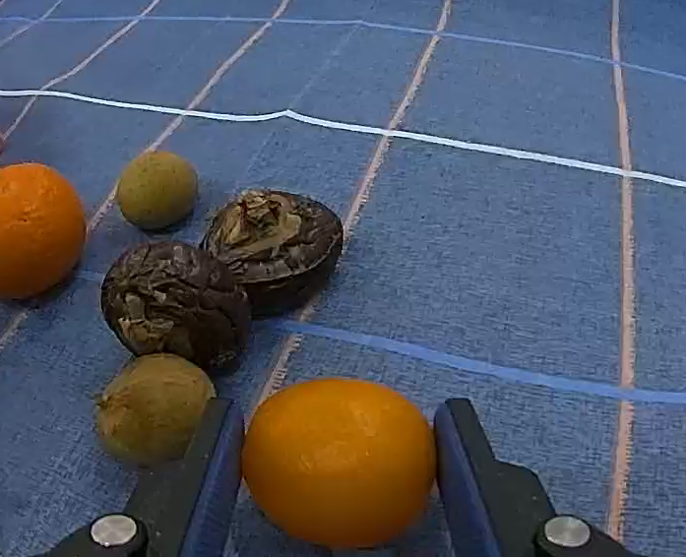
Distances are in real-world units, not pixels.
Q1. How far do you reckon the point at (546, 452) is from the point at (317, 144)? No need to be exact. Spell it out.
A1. fourteen centimetres

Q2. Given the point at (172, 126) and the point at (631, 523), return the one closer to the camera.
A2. the point at (631, 523)

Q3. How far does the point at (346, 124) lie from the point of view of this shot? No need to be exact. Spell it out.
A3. twenty-three centimetres

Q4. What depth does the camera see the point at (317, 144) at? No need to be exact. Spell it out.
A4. twenty-two centimetres

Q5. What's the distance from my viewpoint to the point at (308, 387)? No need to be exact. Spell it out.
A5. twelve centimetres

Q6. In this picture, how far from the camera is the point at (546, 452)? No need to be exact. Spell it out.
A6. thirteen centimetres

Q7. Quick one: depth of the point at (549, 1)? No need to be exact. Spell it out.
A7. twenty-eight centimetres

